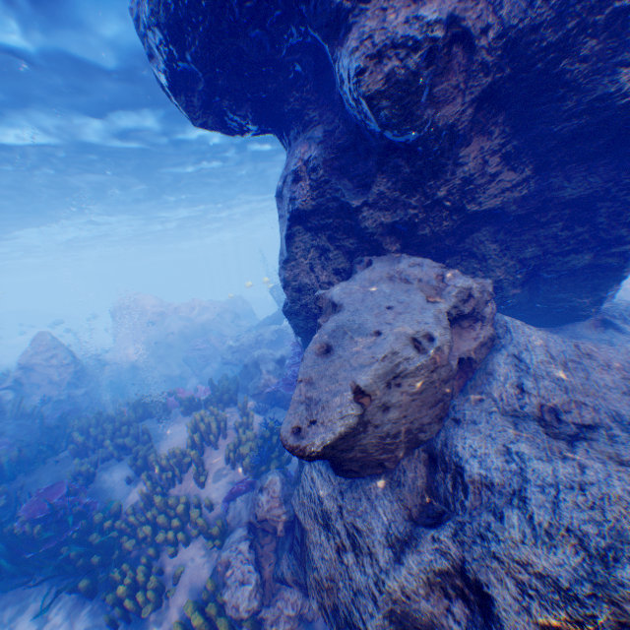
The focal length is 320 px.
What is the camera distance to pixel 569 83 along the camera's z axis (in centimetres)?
364

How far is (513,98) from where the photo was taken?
3955 mm

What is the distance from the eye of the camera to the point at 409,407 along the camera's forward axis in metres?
3.79

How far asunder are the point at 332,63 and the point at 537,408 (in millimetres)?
5080

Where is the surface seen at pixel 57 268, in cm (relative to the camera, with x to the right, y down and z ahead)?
(-4814, -874, 5891)

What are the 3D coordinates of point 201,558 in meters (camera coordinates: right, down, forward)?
(-2.15, 4.61, 5.96)

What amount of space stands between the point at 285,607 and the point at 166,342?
18.3 m

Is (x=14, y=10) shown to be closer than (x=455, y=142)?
No

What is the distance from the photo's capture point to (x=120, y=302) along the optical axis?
24844 millimetres

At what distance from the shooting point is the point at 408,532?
11.1 ft

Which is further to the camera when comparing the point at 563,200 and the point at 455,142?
the point at 563,200

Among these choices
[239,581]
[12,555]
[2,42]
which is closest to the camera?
[239,581]

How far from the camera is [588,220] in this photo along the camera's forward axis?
4742 millimetres

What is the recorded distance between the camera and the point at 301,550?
13.4ft

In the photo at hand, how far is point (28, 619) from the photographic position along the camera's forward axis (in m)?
5.36

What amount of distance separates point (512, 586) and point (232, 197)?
1241 inches

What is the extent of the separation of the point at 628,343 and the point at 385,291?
432 cm

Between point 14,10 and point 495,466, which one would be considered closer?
point 495,466

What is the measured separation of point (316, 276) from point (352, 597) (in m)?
4.52

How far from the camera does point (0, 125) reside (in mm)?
11820

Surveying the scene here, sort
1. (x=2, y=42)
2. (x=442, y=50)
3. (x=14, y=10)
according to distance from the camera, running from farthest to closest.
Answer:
(x=2, y=42)
(x=14, y=10)
(x=442, y=50)

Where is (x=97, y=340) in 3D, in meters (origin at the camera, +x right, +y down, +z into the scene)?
(-28.36, 3.28, 41.16)

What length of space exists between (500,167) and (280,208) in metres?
3.62
